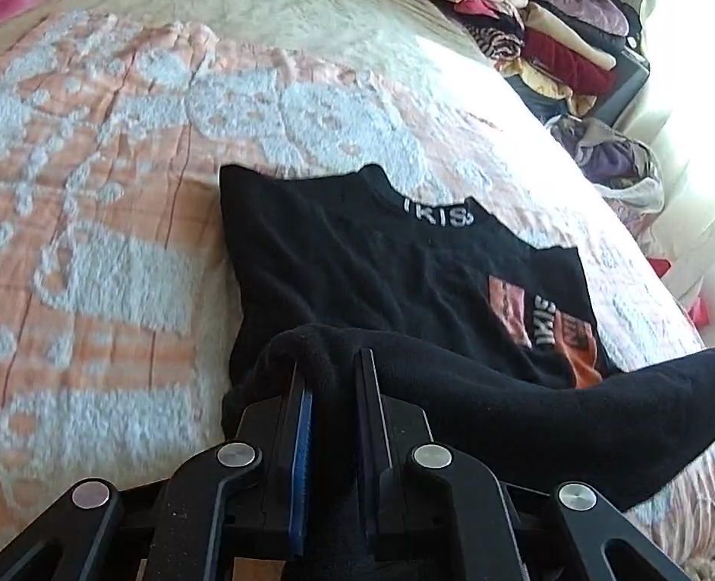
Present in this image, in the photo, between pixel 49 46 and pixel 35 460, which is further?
pixel 49 46

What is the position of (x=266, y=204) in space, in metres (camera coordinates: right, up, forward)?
(-0.063, 0.060, 0.319)

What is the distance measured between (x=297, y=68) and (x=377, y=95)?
0.12 m

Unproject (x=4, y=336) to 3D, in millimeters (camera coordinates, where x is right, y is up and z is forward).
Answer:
(-190, -29, 200)

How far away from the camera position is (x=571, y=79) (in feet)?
5.45

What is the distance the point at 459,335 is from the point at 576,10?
1884 mm

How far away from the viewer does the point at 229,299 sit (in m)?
0.29

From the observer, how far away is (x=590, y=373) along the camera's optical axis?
38.5cm

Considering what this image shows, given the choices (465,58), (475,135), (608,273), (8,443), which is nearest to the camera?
(8,443)

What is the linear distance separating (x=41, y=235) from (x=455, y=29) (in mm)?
1401

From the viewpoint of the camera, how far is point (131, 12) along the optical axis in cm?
51.4

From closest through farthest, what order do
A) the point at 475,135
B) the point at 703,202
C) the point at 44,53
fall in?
the point at 44,53 < the point at 475,135 < the point at 703,202

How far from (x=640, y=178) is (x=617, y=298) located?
4.166ft

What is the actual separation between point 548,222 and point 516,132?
1.021ft

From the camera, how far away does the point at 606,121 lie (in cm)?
177.5

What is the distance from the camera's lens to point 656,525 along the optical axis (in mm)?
333

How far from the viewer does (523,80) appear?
162.0 centimetres

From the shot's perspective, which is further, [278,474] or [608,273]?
[608,273]

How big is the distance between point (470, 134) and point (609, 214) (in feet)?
1.06

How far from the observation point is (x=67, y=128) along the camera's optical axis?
0.32 m

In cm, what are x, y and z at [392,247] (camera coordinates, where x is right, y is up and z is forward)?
(2.8, 3.4, 37.3)

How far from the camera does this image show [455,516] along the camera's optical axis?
0.07 meters

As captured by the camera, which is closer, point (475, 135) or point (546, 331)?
point (546, 331)
